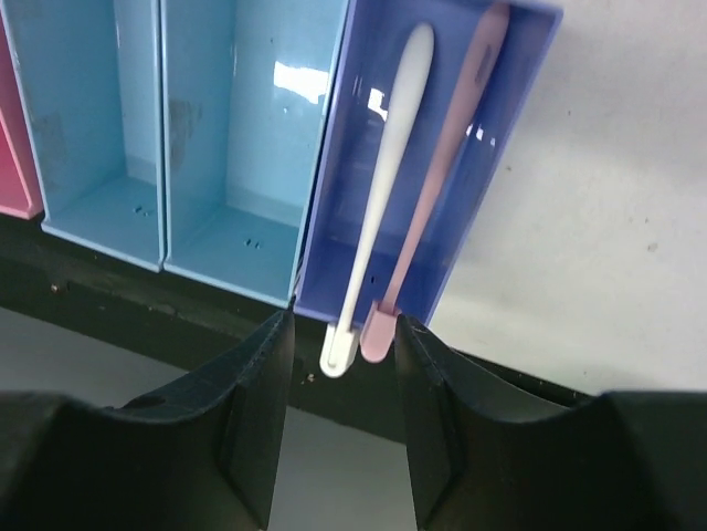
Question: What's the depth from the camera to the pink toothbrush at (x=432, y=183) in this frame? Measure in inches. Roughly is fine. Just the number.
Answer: 9

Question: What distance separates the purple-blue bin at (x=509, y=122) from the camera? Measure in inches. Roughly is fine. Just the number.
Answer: 7

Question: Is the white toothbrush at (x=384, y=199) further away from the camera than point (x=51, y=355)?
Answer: No

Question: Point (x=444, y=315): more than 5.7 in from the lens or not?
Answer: Yes

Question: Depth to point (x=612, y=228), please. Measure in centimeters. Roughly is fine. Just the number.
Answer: 26

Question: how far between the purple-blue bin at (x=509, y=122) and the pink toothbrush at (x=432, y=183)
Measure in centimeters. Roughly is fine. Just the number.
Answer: 5

